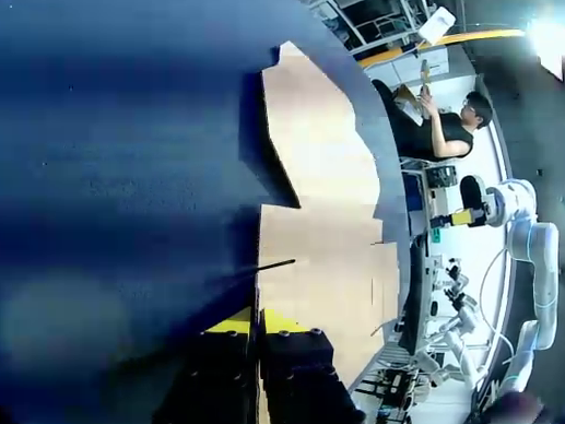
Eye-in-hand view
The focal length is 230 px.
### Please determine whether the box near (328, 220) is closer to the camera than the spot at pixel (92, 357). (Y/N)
N

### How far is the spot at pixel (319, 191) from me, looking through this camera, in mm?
About 203 mm

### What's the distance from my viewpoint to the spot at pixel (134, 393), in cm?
About 6.3 cm

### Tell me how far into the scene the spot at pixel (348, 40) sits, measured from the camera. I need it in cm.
About 258.7 cm

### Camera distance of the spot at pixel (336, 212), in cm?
About 22.4 cm

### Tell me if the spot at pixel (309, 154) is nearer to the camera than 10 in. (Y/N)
Y

